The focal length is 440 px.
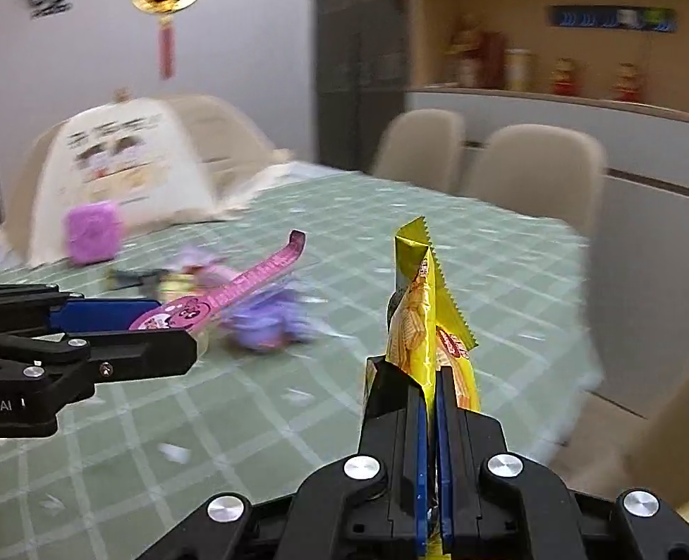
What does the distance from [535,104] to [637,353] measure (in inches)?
33.63

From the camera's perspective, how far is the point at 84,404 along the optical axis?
1.002 feet

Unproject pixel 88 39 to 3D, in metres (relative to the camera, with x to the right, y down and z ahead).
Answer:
(-1.321, -1.132, 1.636)

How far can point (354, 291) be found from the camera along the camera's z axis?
45.7cm

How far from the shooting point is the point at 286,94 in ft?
7.548

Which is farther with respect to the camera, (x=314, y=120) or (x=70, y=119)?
(x=314, y=120)

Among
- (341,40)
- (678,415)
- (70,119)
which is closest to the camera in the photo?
(678,415)

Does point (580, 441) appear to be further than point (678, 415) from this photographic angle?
Yes

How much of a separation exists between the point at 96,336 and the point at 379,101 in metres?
1.958

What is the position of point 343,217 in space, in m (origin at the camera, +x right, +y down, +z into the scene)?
(-0.002, -0.098, 0.688)

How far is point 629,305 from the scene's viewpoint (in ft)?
3.572

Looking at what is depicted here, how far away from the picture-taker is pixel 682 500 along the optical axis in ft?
1.242

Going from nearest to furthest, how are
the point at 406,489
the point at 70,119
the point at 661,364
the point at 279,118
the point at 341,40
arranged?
the point at 406,489 → the point at 70,119 → the point at 661,364 → the point at 341,40 → the point at 279,118

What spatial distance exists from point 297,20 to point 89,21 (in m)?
1.160

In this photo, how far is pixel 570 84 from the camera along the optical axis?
4.223 feet

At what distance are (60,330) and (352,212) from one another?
56.9 centimetres

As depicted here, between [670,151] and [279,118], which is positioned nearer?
[670,151]

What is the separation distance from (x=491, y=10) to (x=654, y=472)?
1757 mm

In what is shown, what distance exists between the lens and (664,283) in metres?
0.975

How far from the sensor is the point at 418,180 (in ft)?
4.602

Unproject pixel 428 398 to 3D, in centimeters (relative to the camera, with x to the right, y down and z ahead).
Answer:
(2.0, 3.0, 10.5)

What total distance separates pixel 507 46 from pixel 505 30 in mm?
70

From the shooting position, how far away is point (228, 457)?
10.19 inches
